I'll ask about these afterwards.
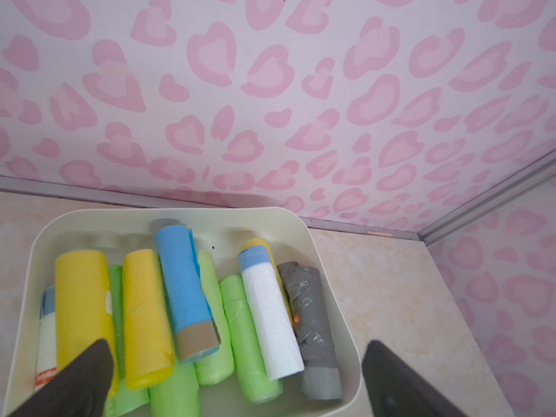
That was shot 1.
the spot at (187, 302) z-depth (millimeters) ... 269
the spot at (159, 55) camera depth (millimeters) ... 265
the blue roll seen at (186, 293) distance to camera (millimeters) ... 274
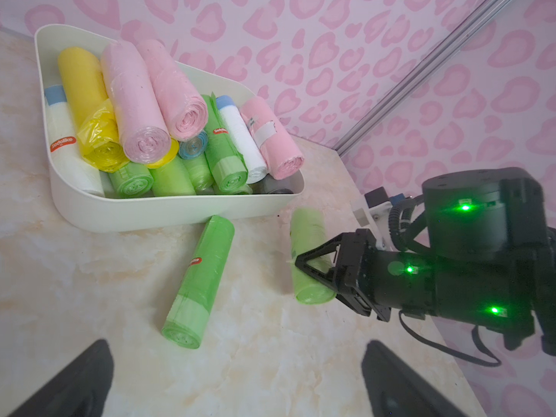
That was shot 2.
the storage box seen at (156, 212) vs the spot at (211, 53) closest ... storage box seen at (156, 212)
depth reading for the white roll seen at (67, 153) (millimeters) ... 236
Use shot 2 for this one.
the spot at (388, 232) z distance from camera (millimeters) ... 297
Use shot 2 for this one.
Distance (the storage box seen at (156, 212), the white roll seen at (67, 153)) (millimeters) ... 107
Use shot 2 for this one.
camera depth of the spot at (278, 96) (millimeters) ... 641
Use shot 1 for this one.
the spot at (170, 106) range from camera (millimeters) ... 311
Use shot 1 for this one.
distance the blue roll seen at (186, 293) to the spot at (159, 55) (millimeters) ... 247
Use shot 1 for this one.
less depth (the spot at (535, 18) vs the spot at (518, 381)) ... spot at (535, 18)
